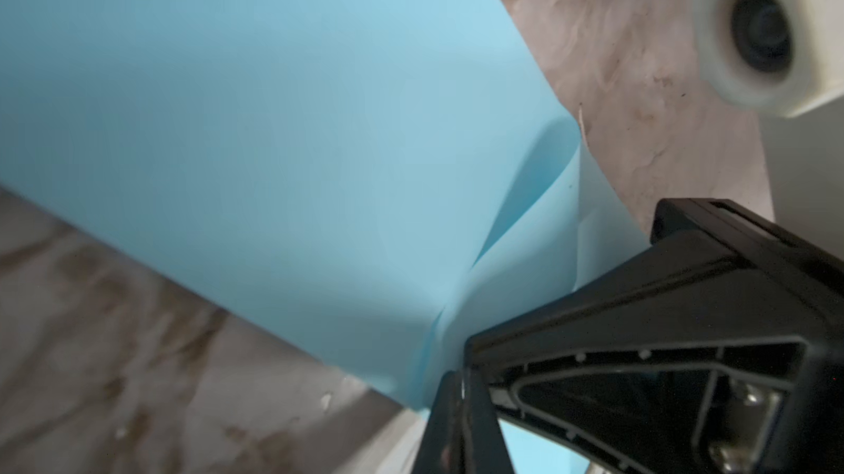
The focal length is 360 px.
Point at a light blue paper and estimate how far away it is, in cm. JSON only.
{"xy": [257, 83], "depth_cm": 7.1}
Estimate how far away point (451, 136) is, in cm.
9.6
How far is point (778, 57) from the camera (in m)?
0.072
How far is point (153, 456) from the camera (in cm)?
6.8
